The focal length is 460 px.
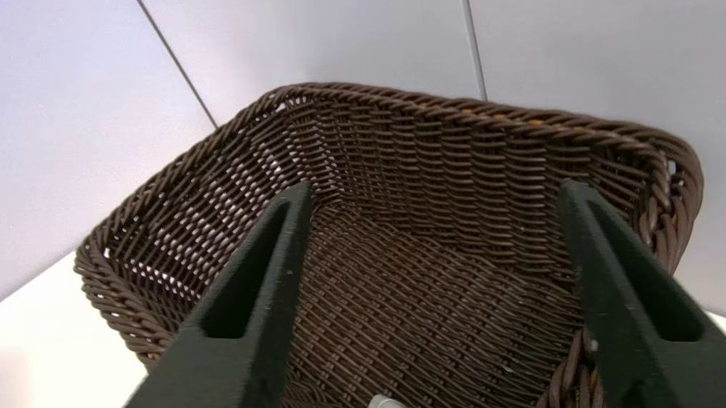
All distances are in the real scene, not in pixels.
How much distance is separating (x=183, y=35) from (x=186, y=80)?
0.259 feet

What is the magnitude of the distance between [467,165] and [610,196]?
0.082m

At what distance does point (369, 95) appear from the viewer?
0.299 metres

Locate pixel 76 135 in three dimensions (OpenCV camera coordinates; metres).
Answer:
(-0.290, -0.069, 0.488)

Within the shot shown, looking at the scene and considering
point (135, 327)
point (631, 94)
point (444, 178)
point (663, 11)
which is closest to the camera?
point (663, 11)

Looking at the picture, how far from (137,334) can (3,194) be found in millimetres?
353

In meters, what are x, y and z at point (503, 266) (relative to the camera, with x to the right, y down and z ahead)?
(0.088, 0.039, 0.282)

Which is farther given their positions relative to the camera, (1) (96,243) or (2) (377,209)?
(2) (377,209)

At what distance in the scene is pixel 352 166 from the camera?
35.1 centimetres

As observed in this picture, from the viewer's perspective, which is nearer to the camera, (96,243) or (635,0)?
(635,0)

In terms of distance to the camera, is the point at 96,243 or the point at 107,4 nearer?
the point at 96,243

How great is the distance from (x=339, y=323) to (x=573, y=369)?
0.181 meters

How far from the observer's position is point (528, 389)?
220 millimetres

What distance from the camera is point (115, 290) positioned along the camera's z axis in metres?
0.242

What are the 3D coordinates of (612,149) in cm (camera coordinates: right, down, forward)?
(10.7, -2.3, 19.1)

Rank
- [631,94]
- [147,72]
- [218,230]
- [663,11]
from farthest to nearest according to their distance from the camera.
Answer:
1. [147,72]
2. [218,230]
3. [631,94]
4. [663,11]

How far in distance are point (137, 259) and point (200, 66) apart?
0.864ft

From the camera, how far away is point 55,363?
1.224ft

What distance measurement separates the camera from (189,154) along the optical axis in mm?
330

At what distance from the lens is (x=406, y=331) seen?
269 millimetres

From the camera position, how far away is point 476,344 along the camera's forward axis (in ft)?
0.808

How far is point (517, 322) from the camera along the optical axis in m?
0.249

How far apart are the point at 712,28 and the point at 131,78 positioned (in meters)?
0.515
